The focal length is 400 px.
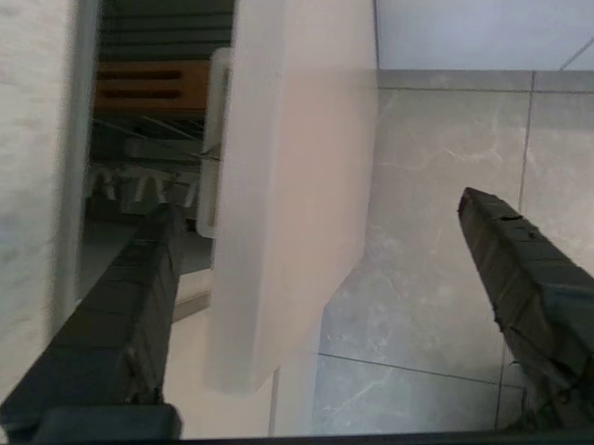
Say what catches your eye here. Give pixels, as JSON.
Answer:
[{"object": "wooden strip", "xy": [154, 87]}]

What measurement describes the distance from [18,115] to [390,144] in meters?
0.799

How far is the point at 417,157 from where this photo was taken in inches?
32.75

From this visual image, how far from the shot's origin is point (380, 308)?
85.6cm

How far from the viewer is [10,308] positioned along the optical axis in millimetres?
99

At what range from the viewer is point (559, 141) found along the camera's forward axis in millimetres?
779

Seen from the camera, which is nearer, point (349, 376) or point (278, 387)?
point (278, 387)

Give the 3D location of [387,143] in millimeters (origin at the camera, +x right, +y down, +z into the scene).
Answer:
(185, -163, 841)

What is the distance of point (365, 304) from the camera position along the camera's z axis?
2.827 ft

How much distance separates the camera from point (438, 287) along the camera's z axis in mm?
830

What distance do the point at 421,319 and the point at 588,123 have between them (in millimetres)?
491

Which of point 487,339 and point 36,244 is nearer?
point 36,244

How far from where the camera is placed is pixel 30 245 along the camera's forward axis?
102 millimetres

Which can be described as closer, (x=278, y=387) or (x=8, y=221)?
(x=8, y=221)

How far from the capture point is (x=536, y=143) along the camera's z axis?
78.9cm

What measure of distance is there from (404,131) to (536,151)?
0.252m

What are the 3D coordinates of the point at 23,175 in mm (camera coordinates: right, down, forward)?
(-68, -12, 99)
